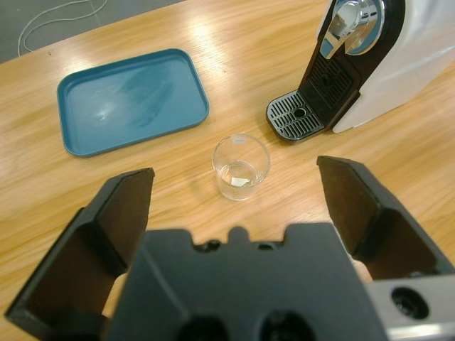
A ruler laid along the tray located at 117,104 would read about 24.1 cm.
